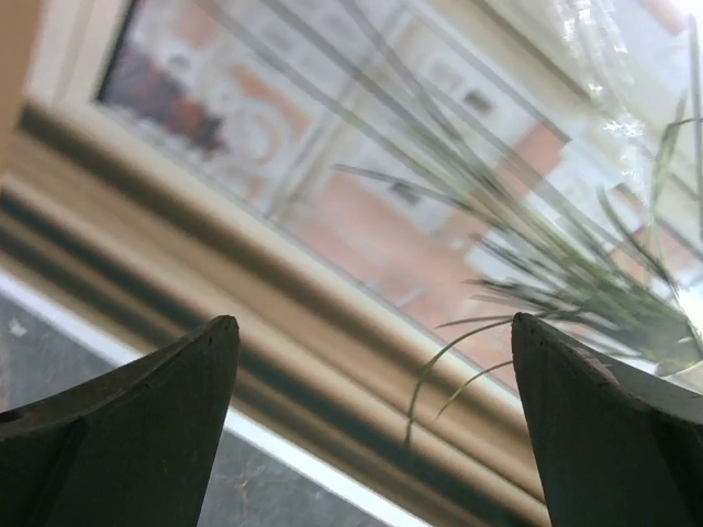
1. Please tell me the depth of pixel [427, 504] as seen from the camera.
Relative to the camera, pixel [427, 504] sits at a depth of 27.8 centimetres.
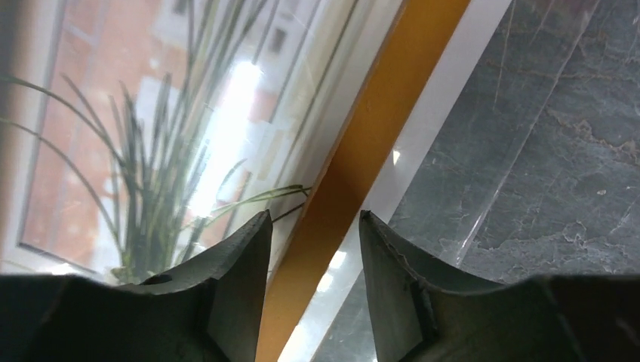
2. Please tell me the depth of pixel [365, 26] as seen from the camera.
Relative to the camera, pixel [365, 26] sits at a depth of 13.3 centimetres.
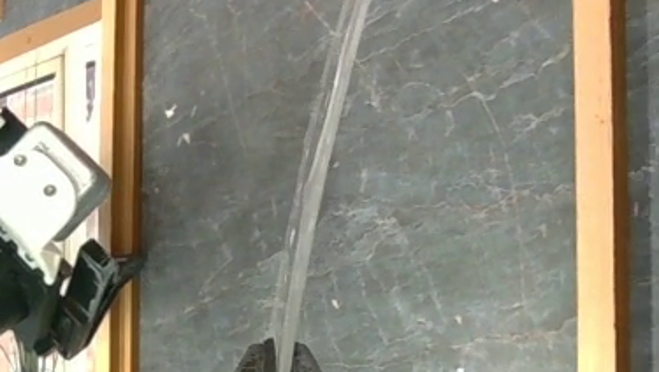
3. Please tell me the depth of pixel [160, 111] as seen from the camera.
Relative to the camera, pixel [160, 111] sits at a depth of 50.9 centimetres.
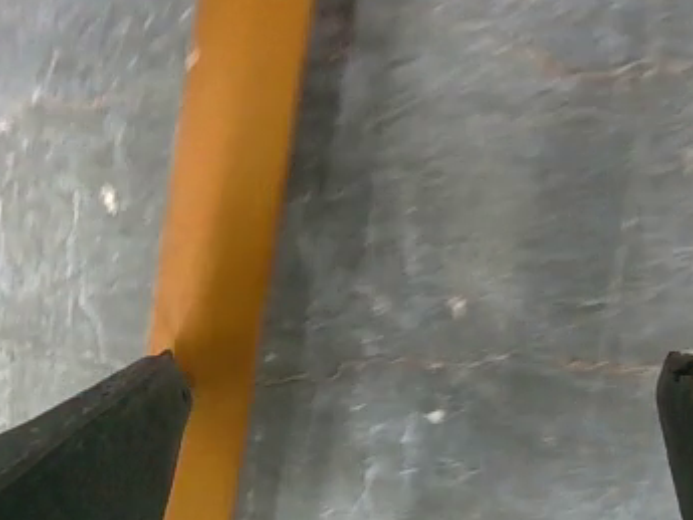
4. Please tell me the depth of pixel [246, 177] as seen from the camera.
Relative to the camera, pixel [246, 177] sits at a depth of 15.6 centimetres.
